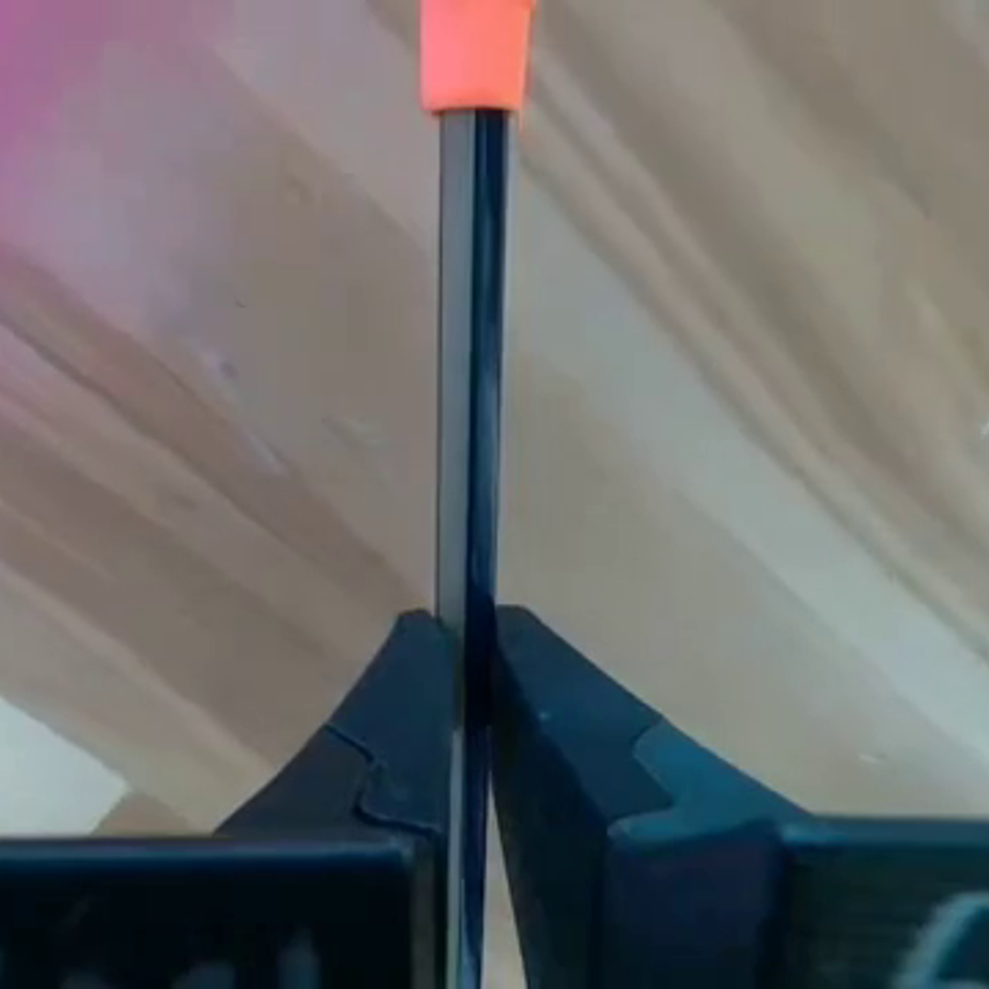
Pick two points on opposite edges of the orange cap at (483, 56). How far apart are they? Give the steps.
True span: about 1.0 cm
Edges: (421, 56), (526, 56)
Span in the image = 526 - 421 = 105 px
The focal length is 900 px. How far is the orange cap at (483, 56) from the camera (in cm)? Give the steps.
Depth = focal length * true span / span in the image = 900 * 1.0 / 105 = 8.6 cm
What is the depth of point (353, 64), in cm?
11.4
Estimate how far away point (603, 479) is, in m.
0.132
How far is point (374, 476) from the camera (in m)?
0.128
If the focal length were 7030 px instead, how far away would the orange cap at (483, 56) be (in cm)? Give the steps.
Depth = focal length * true span / span in the image = 7030 * 1.0 / 105 = 67.0 cm
